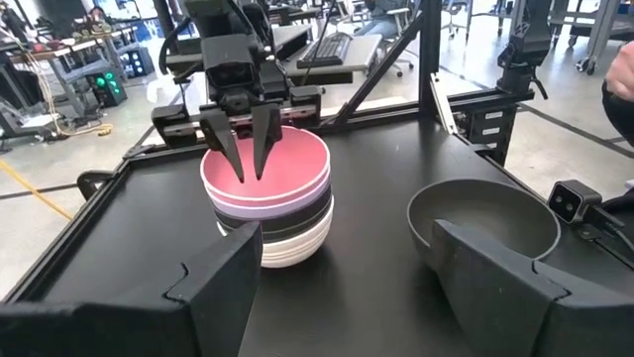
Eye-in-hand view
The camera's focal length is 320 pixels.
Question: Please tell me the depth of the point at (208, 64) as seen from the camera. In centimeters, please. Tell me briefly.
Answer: The point at (208, 64) is at a depth of 30.5 cm.

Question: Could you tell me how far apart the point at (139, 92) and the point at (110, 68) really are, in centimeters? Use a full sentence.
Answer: The actual distance between the point at (139, 92) and the point at (110, 68) is close to 50.5 cm.

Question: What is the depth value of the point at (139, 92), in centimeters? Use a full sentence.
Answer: Along the camera's viewing axis, the point at (139, 92) is 496.9 cm out.

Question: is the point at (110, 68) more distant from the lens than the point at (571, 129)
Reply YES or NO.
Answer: YES.

